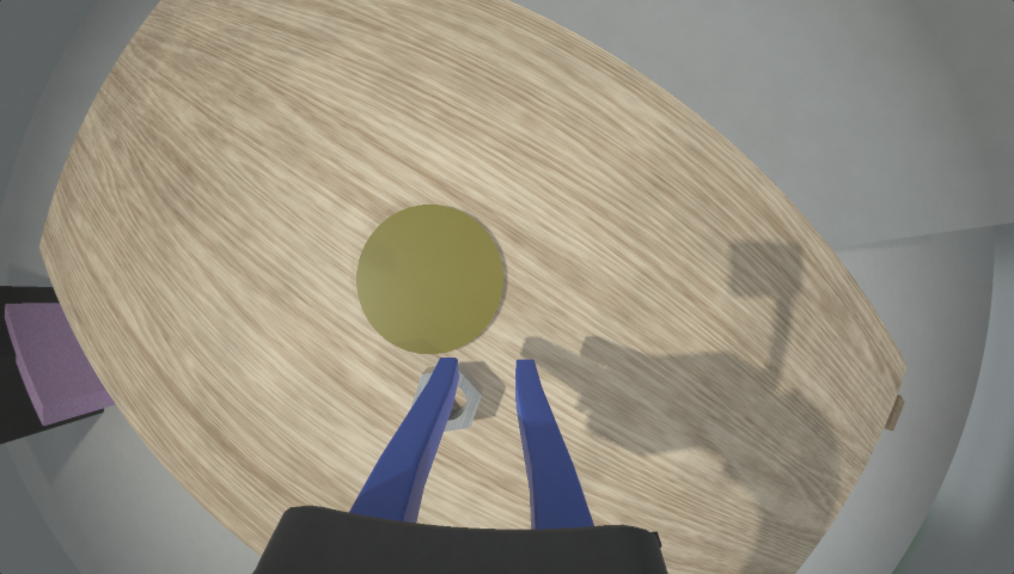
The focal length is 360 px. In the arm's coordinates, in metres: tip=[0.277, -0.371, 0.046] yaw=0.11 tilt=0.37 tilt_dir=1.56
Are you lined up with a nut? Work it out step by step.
Nut: at (471, 395)
Going straight down, the gripper lands at: (487, 350)
Error right in the picture ~ -0.010 m
Error up in the picture ~ -0.024 m
Picture right, in the arm's axes = (cos(yaw), sin(yaw)) = (cos(0.11), sin(0.11)) = (0.994, 0.110)
Picture up, in the arm's axes = (-sin(yaw), cos(yaw)) = (-0.110, 0.994)
Move = error right * picture right + error up * picture up = -0.010 * (0.994, 0.110) + (-0.024) * (-0.110, 0.994) = (-0.007, -0.025) m
Goal = tip + move = (0.277, -0.371) + (-0.007, -0.025) = (0.270, -0.396) m
Length of the move = sqrt((-0.007)**2 + (-0.025)**2) = 0.026 m
Lined up (within 0.02 m)? 0.026 >= 0.02, so no
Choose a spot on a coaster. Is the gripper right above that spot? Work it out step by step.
Coaster: at (429, 279)
Going straight down, the gripper lands at: (487, 350)
Error right in the picture ~ -0.038 m
Error up in the picture ~ 0.045 m
Picture right, in the arm's axes = (cos(yaw), sin(yaw)) = (cos(0.11), sin(0.11)) = (0.994, 0.110)
Picture up, in the arm's axes = (-sin(yaw), cos(yaw)) = (-0.110, 0.994)
Move = error right * picture right + error up * picture up = -0.038 * (0.994, 0.110) + 0.045 * (-0.110, 0.994) = (-0.043, 0.041) m
Goal = tip + move = (0.277, -0.371) + (-0.043, 0.041) = (0.234, -0.330) m
Length of the move = sqrt((-0.043)**2 + 0.041**2) = 0.059 m
Lined up (within 0.02 m)? 0.059 >= 0.02, so no
